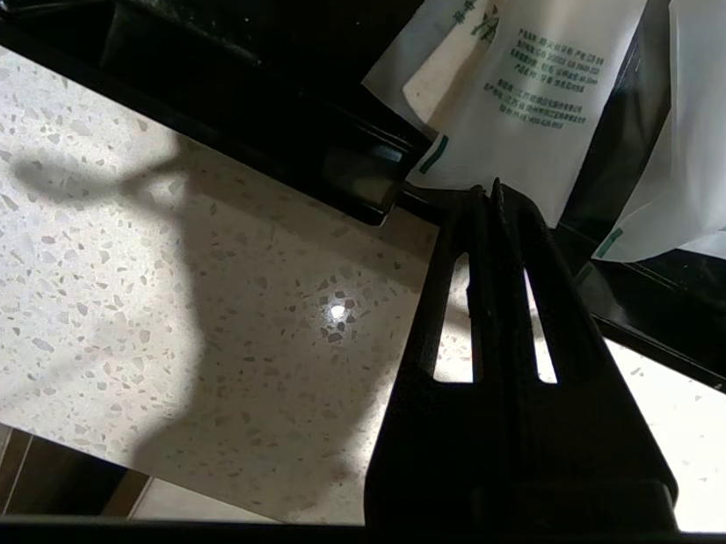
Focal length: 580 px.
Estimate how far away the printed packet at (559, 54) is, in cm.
12.0
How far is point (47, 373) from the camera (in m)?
0.203
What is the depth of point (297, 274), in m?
0.186
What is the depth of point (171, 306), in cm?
19.1
